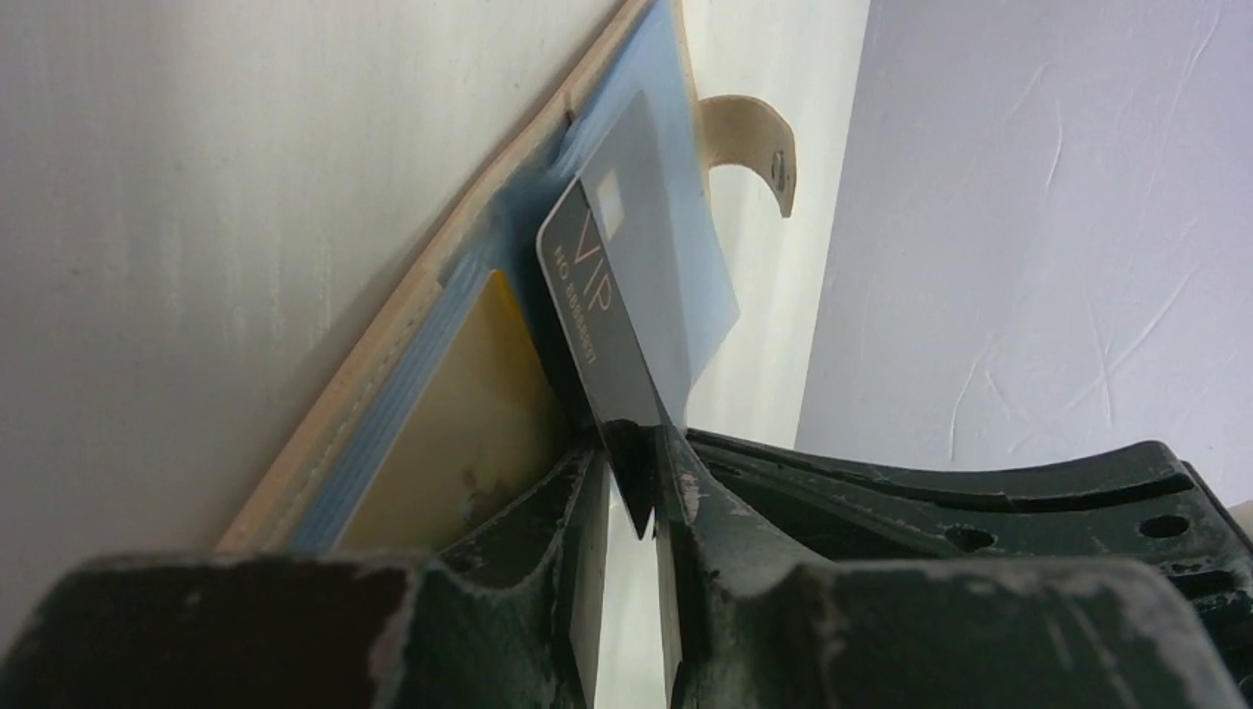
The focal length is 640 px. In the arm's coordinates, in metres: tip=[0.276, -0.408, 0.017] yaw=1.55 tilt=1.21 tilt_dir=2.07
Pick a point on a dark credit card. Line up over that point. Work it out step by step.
Dark credit card: pixel (628, 409)
Spot straight below the gripper: (628, 436)
Offset right in the picture: about -0.004 m
Offset up in the picture: about 0.009 m
Picture right, in the arm's axes = (cos(yaw), sin(yaw)) = (cos(1.55), sin(1.55)) = (0.021, 1.000)
Picture up, in the arm's axes = (-sin(yaw), cos(yaw)) = (-1.000, 0.021)
Move = offset right * picture right + offset up * picture up = -0.004 * (0.021, 1.000) + 0.009 * (-1.000, 0.021) = (-0.009, -0.004) m
Goal = tip + move = (0.276, -0.408) + (-0.009, -0.004) = (0.267, -0.412) m
Distance to move = sqrt((-0.009)^2 + (-0.004)^2) = 0.010 m
Lined up to begin with (within 0.02 m)? 0.010 < 0.02, so yes
